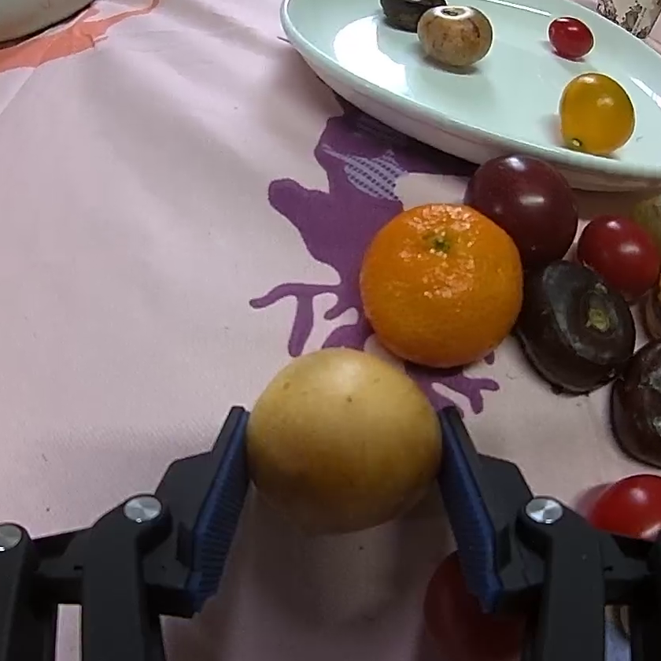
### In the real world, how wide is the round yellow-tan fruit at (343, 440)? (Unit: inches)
1.7 inches

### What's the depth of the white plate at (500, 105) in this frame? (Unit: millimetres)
223 millimetres

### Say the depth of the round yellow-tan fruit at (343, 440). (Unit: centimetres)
9.6 centimetres

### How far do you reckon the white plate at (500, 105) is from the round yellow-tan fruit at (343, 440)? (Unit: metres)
0.196 metres

